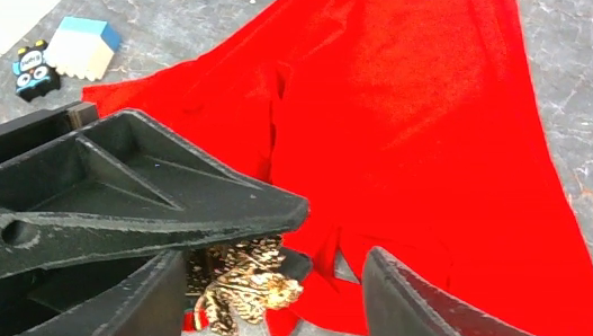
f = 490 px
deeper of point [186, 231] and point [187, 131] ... Point [187, 131]
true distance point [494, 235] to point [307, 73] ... 8.5 inches
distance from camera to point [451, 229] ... 15.7 inches
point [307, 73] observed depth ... 18.0 inches
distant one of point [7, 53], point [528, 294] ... Point [7, 53]
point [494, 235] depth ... 15.5 inches
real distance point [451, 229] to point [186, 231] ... 12.1 inches
